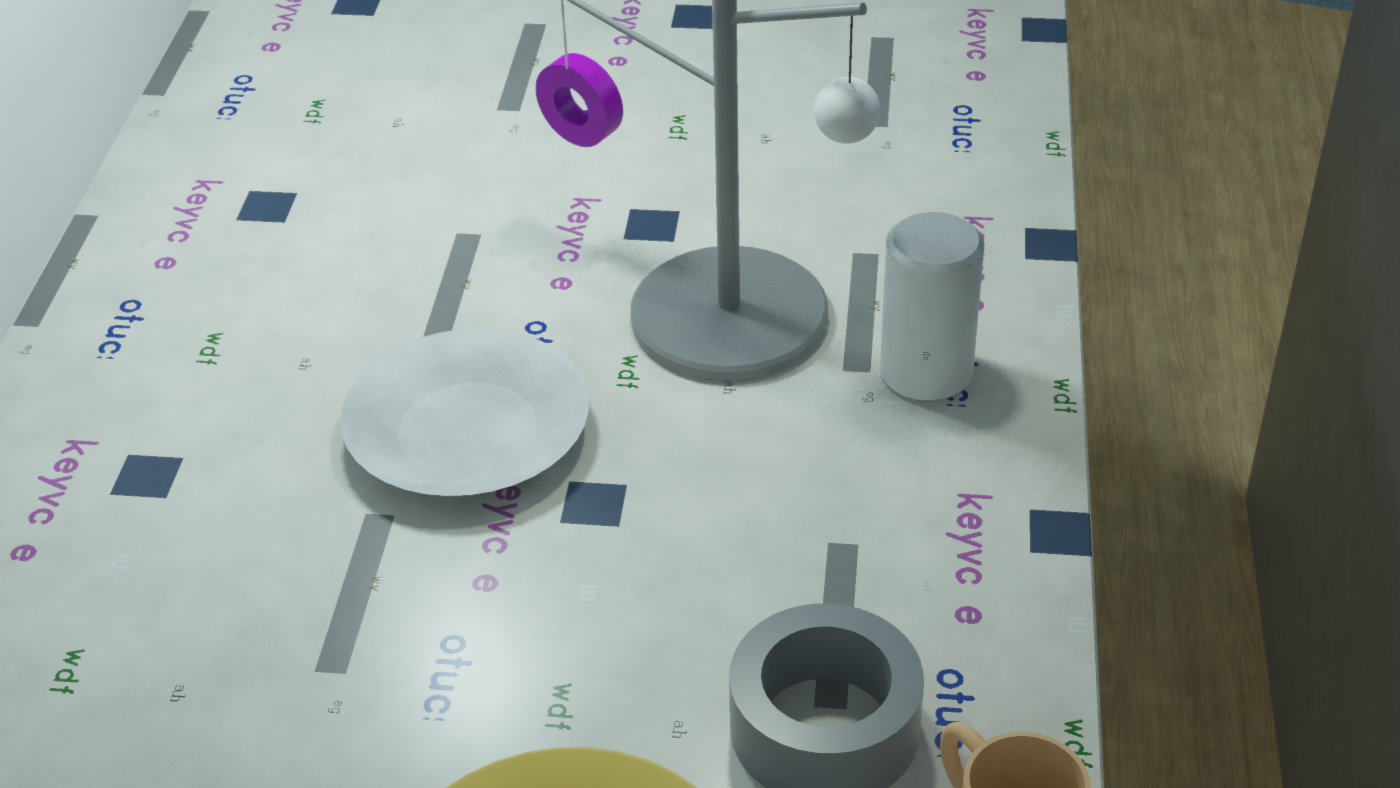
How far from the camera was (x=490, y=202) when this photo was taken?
1614mm

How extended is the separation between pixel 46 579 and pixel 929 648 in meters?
0.570

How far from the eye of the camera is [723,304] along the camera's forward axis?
1.482 m

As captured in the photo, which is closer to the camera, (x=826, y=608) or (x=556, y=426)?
(x=826, y=608)

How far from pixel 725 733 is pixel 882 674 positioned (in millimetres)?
100

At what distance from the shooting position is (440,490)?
52.83 inches

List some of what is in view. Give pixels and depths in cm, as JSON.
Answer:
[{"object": "plate", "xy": [464, 412], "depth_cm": 142.3}]

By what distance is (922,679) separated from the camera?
1178mm

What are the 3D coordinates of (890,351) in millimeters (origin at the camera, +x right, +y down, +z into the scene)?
(132, -30, 1412)

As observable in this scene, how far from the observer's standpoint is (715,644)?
126.4cm

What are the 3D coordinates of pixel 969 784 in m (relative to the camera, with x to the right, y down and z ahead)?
(0.143, 0.208, 1.082)

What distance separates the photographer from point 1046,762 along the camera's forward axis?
3.655 ft

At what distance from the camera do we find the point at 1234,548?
2.578m

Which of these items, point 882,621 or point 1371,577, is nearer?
point 882,621

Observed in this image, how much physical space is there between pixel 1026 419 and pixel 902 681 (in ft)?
0.979

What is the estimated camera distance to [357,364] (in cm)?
147.1

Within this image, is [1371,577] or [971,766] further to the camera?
[1371,577]

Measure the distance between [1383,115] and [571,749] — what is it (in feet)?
3.948
